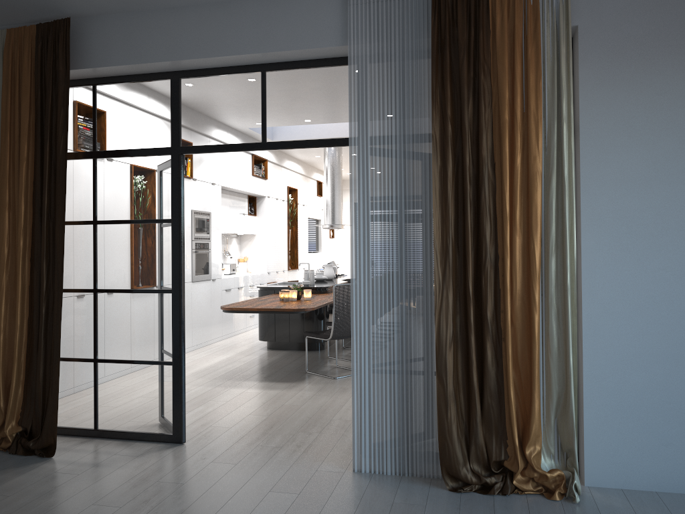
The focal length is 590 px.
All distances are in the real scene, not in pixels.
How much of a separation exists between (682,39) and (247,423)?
400 cm

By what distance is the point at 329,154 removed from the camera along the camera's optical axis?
427 inches

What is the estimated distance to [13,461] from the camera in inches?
156

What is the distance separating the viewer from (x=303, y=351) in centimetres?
813

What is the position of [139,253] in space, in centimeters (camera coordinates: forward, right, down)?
(438, -150, 9)

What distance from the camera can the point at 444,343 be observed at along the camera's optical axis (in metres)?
3.44

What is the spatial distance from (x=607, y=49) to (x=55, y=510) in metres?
4.03

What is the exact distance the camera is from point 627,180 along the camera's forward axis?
3426 millimetres

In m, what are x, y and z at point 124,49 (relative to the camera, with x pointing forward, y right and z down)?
(4.17, -1.53, -1.35)

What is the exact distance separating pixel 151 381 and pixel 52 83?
224 cm

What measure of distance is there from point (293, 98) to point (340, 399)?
2.83 metres

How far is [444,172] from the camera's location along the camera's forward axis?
3.51 meters

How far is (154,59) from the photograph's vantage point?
13.5 ft

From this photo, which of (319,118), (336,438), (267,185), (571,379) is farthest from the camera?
(267,185)

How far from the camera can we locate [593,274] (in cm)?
346

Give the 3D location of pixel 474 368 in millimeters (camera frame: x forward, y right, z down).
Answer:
(3432, 765, 734)

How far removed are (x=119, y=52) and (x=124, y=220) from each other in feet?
3.93

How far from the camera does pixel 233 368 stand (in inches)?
275

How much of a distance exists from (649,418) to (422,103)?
2264mm

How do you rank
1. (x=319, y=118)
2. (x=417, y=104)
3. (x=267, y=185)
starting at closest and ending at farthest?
(x=417, y=104)
(x=319, y=118)
(x=267, y=185)

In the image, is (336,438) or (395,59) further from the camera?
(336,438)

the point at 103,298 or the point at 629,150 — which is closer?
the point at 629,150

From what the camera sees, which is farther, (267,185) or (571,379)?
(267,185)
